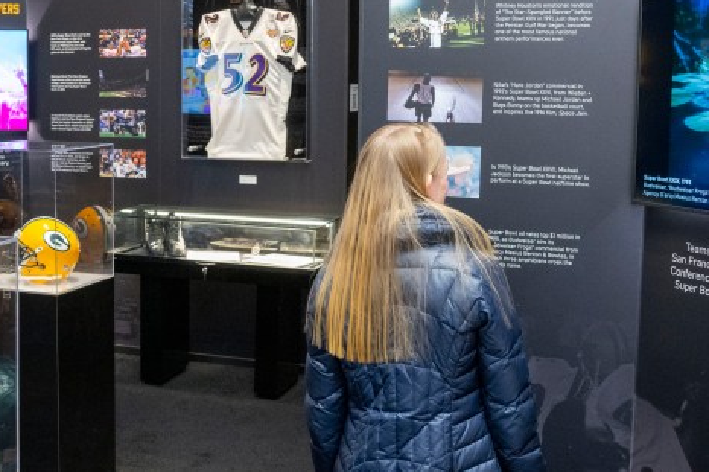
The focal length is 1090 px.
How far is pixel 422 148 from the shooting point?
2424 mm

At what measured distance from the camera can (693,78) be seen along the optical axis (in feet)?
11.2

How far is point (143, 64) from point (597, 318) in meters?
4.04

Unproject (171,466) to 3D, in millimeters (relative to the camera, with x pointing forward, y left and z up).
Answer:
(5095, 863, -1082)

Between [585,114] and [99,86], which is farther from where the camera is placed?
[99,86]

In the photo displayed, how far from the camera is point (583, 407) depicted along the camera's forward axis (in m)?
3.80

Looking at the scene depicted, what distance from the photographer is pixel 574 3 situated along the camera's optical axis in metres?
3.68

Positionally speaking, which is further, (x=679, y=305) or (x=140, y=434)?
(x=140, y=434)

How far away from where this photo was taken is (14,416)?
7.35ft

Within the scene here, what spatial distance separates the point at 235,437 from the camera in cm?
560

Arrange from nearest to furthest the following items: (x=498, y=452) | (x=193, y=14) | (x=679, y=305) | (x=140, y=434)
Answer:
(x=498, y=452) < (x=679, y=305) < (x=140, y=434) < (x=193, y=14)

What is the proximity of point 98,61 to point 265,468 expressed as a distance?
311 centimetres

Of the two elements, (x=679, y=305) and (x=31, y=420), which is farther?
(x=31, y=420)

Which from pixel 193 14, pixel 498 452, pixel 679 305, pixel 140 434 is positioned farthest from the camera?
pixel 193 14

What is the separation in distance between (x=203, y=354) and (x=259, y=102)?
1719 mm

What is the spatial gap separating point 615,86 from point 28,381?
2.53m

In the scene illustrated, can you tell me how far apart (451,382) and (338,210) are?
14.1ft

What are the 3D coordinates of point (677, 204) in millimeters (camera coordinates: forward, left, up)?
(3481, -968, 99)

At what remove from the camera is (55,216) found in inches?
177

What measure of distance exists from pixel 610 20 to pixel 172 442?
120 inches

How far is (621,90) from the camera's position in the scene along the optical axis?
365 centimetres

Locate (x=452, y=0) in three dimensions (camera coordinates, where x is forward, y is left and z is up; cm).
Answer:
(381, -33, 81)

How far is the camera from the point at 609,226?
3.71 meters
